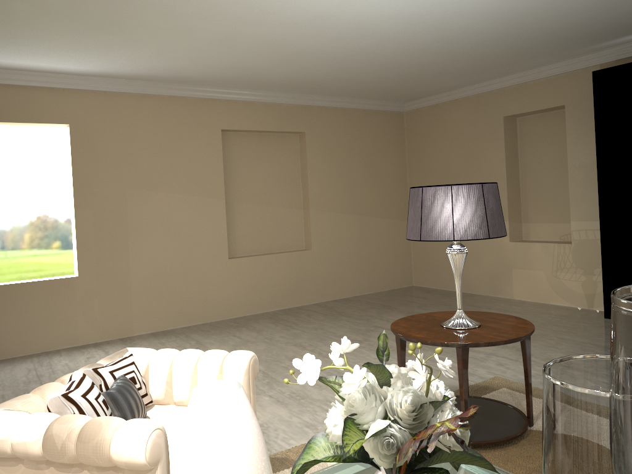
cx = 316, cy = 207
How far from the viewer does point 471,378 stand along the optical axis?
3394 mm

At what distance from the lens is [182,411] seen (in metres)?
2.13

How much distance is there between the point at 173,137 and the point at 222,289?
5.21 ft

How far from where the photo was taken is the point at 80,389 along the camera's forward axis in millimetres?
1803

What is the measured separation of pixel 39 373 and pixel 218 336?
1.43m

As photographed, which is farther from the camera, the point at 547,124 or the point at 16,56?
the point at 547,124

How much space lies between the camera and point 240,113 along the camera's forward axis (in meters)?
5.72

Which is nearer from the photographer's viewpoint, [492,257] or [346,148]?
[492,257]

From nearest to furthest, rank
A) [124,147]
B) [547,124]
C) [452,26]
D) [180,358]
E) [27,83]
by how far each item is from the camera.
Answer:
[180,358], [452,26], [27,83], [124,147], [547,124]

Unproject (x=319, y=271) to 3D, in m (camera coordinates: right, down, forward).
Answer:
(0.04, 0.73, 6.24)

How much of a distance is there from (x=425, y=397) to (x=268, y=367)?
2750mm

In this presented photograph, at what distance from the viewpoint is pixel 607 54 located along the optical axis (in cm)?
484

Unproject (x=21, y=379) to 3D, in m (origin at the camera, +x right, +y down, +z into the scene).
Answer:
(-2.08, 1.22, 3.87)

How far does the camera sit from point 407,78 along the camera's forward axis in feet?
18.4

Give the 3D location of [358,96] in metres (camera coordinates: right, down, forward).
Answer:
(0.50, -1.31, 6.46)

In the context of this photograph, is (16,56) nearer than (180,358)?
No

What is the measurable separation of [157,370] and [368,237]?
460cm

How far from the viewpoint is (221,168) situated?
5.59 metres

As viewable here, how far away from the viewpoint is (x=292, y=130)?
20.0ft

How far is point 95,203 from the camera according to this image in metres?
4.90

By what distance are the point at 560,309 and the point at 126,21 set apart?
14.7ft

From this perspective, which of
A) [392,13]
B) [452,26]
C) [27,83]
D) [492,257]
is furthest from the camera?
[492,257]

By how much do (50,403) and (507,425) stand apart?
6.40 feet
